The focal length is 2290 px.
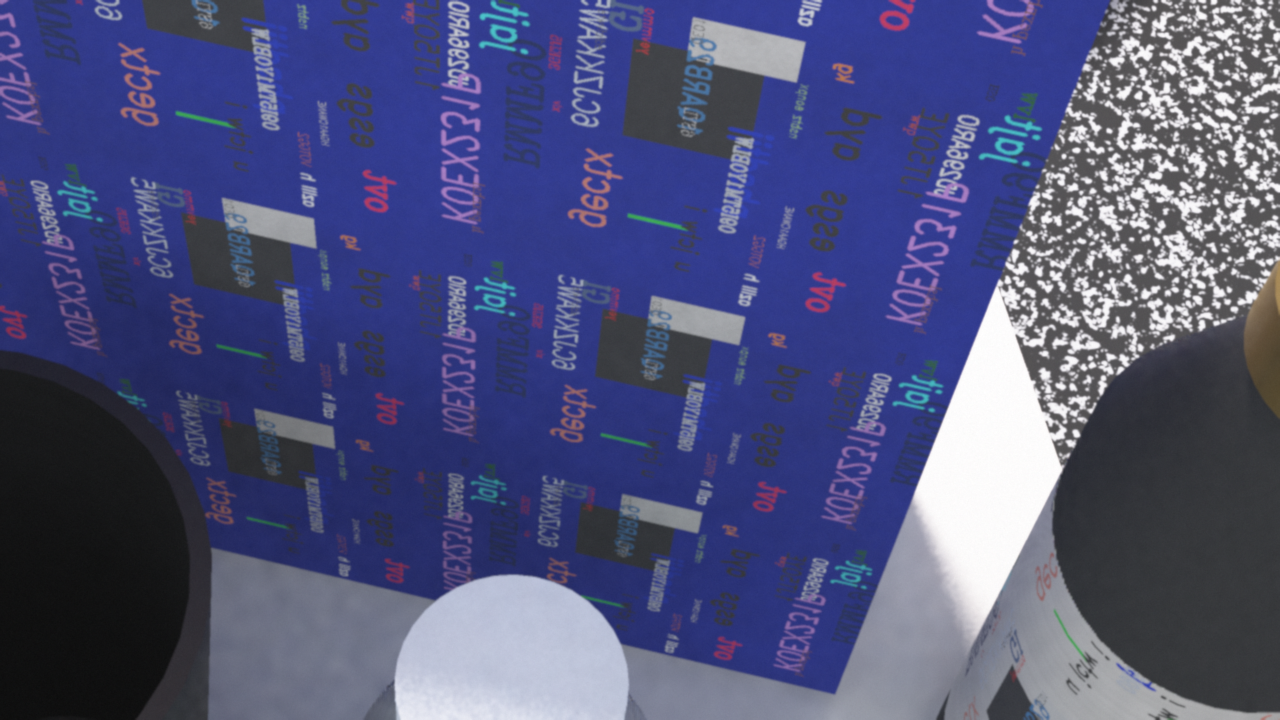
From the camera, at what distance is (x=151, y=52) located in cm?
30.3

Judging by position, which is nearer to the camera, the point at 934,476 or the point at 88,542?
the point at 88,542

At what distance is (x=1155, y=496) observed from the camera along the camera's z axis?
1.025 feet

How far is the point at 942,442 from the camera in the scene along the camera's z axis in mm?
464

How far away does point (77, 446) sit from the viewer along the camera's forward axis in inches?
13.39

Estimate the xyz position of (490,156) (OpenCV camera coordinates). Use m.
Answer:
(-0.020, -0.027, 0.307)

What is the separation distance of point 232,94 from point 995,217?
0.103 meters

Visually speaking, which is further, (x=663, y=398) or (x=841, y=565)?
(x=841, y=565)

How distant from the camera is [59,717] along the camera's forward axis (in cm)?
41.8

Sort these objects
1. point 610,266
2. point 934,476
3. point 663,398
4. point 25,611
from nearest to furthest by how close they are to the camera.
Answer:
point 610,266, point 663,398, point 25,611, point 934,476

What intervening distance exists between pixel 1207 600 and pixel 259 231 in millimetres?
145

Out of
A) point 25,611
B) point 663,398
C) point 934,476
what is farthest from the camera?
point 934,476

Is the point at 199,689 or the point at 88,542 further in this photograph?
the point at 88,542

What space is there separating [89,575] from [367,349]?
0.061m

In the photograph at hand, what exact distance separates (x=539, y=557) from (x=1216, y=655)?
0.136 m

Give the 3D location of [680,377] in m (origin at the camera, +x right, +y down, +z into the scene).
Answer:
(0.006, 0.003, 0.345)

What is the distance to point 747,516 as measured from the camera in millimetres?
380

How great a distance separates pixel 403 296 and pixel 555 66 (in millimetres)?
67

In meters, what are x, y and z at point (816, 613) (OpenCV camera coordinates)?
(0.031, 0.045, 0.406)

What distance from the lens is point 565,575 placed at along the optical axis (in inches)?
16.35

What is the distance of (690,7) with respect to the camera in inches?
10.67

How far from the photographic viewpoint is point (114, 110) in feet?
1.040

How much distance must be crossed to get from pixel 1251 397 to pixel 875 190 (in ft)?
0.184
